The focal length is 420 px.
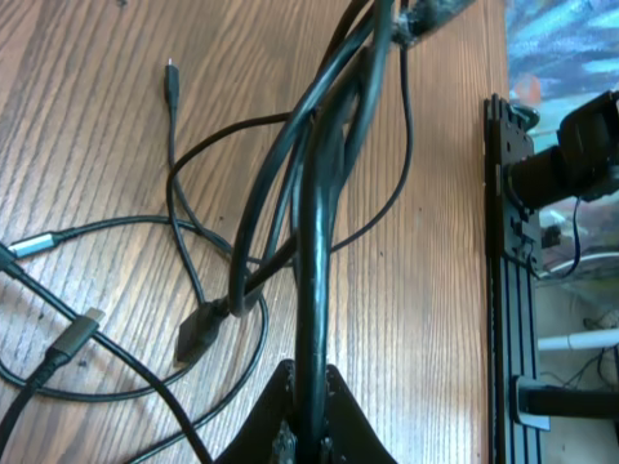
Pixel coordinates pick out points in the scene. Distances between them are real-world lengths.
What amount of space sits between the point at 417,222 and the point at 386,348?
0.143 meters

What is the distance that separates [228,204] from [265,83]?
13.5 centimetres

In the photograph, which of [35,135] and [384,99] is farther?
[384,99]

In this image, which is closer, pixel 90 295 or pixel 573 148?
pixel 90 295

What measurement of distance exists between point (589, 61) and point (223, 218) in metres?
1.048

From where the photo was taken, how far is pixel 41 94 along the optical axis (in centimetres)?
29.4

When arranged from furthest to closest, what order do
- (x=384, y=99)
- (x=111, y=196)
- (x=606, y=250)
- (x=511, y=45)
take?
(x=606, y=250) → (x=511, y=45) → (x=384, y=99) → (x=111, y=196)

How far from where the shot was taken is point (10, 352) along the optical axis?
242 mm

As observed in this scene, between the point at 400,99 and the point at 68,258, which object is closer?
the point at 68,258

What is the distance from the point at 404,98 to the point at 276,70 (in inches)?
6.57

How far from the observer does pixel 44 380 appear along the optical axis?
0.238 metres

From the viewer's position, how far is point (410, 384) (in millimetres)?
378

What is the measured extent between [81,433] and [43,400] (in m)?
0.030

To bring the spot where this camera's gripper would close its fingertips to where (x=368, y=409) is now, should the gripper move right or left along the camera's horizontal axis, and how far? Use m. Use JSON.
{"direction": "right", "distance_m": 0.049}

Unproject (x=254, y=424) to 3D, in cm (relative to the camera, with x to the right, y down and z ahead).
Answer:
(-0.8, 3.0, 6.4)

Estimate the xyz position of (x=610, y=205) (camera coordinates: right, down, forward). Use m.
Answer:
(1.075, -0.095, 1.468)

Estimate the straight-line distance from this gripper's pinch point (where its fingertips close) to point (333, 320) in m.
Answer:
0.267

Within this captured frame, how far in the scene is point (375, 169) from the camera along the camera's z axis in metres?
0.439

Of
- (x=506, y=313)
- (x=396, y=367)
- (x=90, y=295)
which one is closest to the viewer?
(x=90, y=295)

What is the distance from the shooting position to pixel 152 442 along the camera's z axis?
26.3 centimetres

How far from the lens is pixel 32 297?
0.836ft

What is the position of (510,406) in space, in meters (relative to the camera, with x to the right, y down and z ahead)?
(0.199, 0.173, 0.410)

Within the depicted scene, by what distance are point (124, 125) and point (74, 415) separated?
20.2 cm

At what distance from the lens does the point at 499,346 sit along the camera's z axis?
0.434 meters

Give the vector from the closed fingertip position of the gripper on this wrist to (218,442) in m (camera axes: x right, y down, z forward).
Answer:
(-0.062, 0.108, 0.187)

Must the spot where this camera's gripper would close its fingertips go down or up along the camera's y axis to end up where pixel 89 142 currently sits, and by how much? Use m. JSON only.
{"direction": "up", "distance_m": 0.098}

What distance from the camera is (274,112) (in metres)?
0.394
